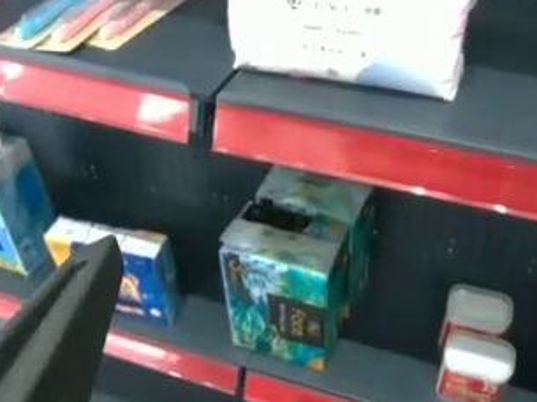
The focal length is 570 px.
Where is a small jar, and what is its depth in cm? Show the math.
Pixel: (476, 365)
Endpoints: (442, 363), (509, 377)
Apparent size = √((509 − 442)² + (377 − 363)²) = 68 px
Actual size ≈ 8.0 cm
Distance = focal length × actual size / apparent size = 570 × 8.0 / 68 = 67.1 cm
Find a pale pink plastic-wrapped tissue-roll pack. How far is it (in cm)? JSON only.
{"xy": [340, 16], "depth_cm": 44.6}
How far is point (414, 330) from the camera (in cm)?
80.0
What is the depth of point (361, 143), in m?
0.45
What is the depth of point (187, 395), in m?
1.09
